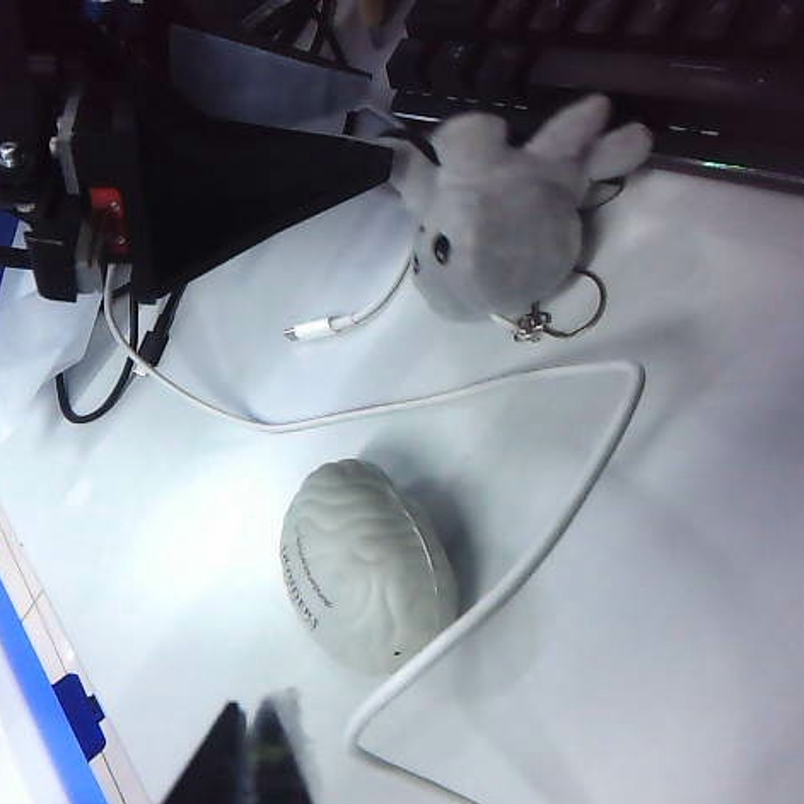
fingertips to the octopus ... 19.1 cm
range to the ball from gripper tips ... 14.8 cm
